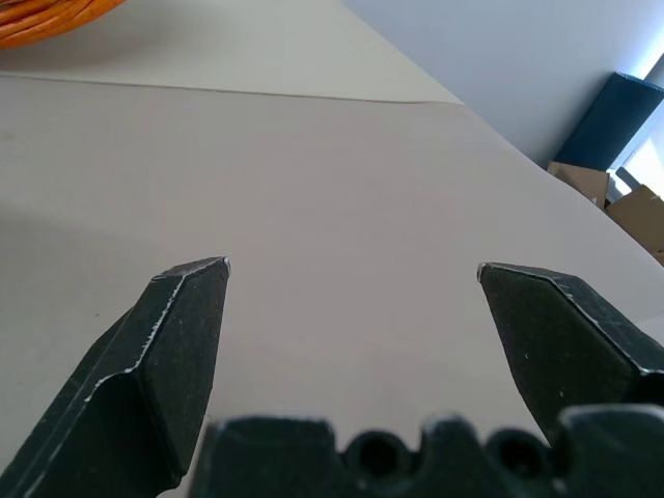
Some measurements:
(1) which of the spot at (149, 439) and the spot at (523, 295) does the camera see from farther away
Solution: The spot at (523, 295).
(2) Let me know the depth of the spot at (605, 352).
Solution: 6.3 centimeters.
(3) Estimate the true distance between the spot at (608, 334) and the spot at (523, 295).
Solution: 2.1 centimeters.
(4) The spot at (156, 307) is how far from the spot at (149, 439)?
Solution: 2.0 centimeters.
(5) Depth estimate for the spot at (191, 281), please.
Solution: 7.7 centimeters.
